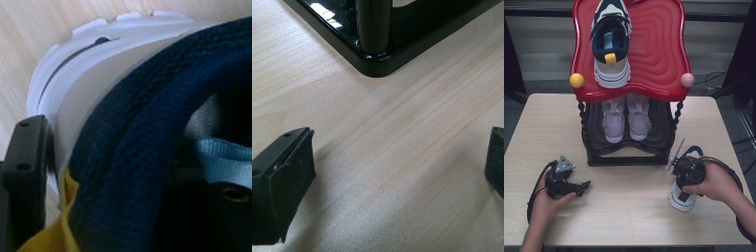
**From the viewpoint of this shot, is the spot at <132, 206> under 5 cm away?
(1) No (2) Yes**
(1)

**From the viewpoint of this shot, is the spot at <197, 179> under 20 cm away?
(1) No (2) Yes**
(2)

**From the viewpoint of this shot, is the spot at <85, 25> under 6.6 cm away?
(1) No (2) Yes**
(1)

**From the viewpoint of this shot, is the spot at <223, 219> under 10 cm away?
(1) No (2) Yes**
(2)

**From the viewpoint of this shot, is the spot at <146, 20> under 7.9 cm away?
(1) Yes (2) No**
(2)

